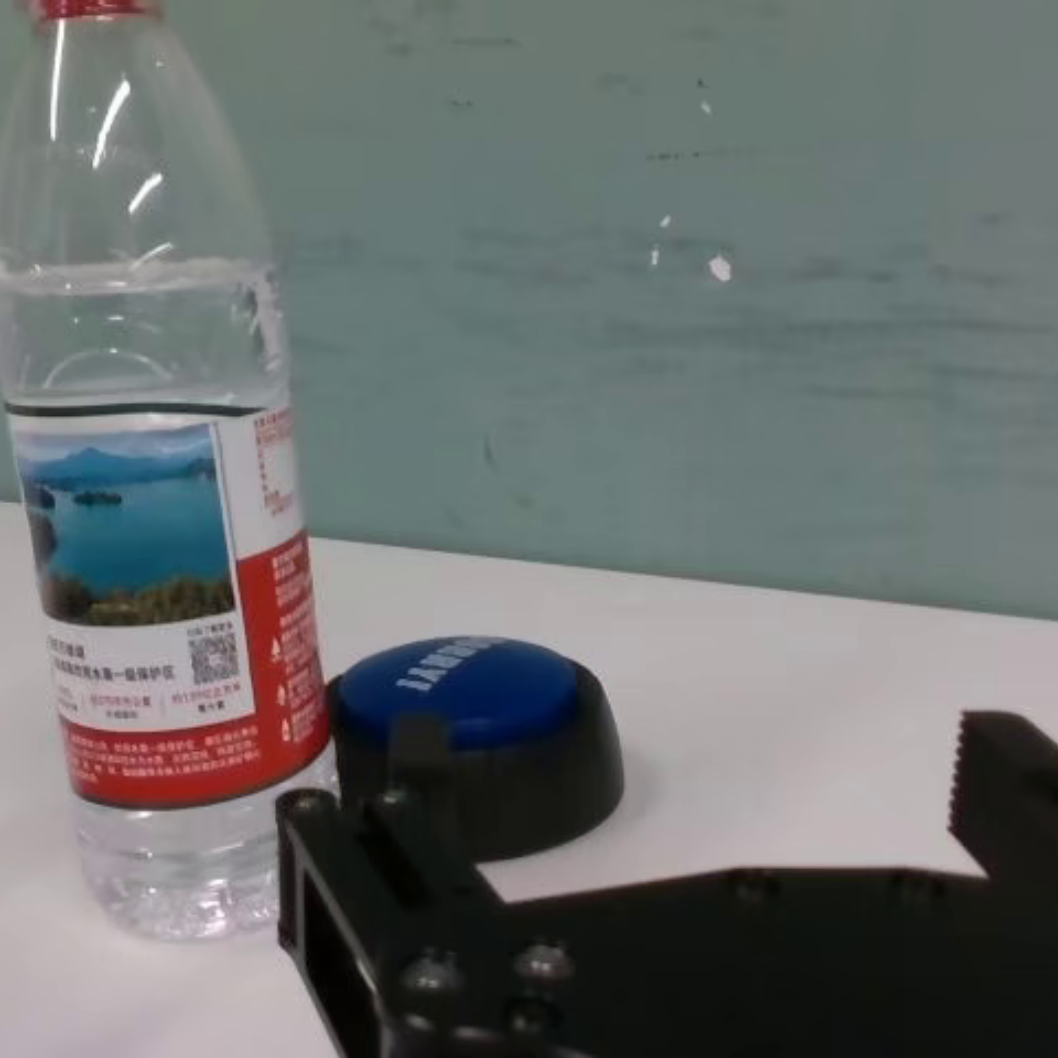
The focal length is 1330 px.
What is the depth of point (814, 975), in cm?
10.1
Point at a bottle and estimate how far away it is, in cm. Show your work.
Location: (131, 276)
Opposite edges: (24, 486), (291, 439)
Apparent size = √((291 − 24)² + (486 − 439)²) = 271 px
Actual size ≈ 5.8 cm
Depth = focal length × actual size / apparent size = 1330 × 5.8 / 271 = 28.5 cm
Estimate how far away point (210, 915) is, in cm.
30.5
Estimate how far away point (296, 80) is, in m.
0.592
